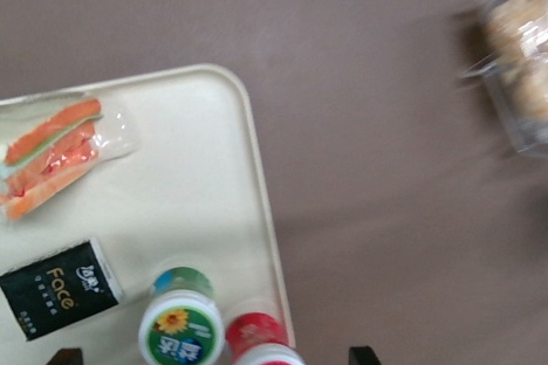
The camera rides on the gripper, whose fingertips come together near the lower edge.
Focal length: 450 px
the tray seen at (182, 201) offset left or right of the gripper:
Left 4.5 cm
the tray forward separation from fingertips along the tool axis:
21.4 cm
